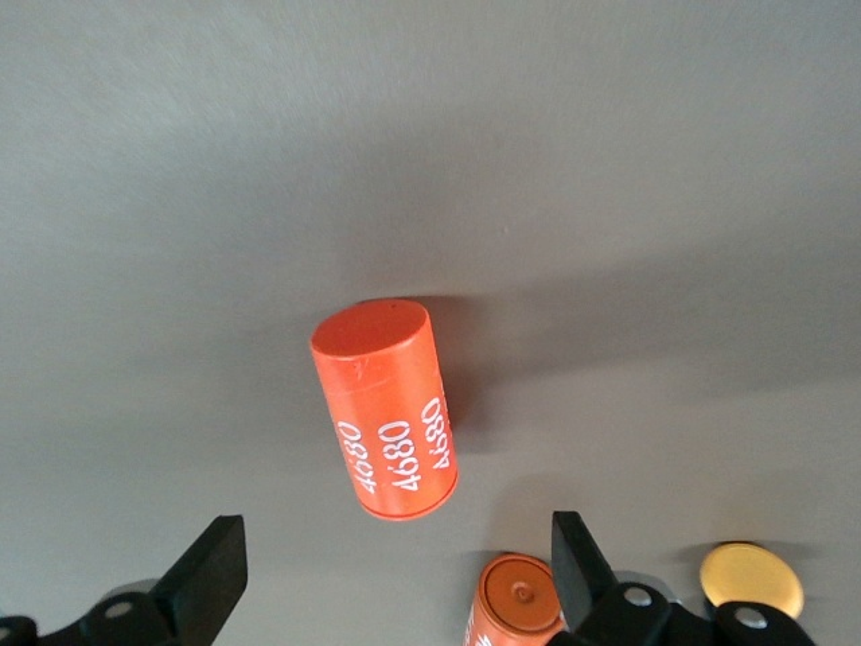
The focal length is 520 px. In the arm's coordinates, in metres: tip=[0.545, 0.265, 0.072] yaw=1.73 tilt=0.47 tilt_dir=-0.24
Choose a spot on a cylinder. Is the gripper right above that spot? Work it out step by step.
Cylinder: at (388, 409)
Where the gripper would land: (428, 435)
Offset right in the image ≈ -0.014 m
Offset up in the image ≈ 0.016 m
Image right, in the arm's axes = (cos(yaw), sin(yaw)) = (cos(1.73), sin(1.73)) = (-0.159, 0.987)
Image up, in the arm's axes = (-sin(yaw), cos(yaw)) = (-0.987, -0.159)
Move = offset right × image right + offset up × image up = -0.014 × (-0.159, 0.987) + 0.016 × (-0.987, -0.159) = (-0.014, -0.016) m
Goal = tip + move = (0.545, 0.265) + (-0.014, -0.016) = (0.531, 0.249) m
Length of the move = √((-0.014)² + (-0.016)²) = 0.021 m
Lined up (within 0.02 m)? 0.021 ≥ 0.02, so no
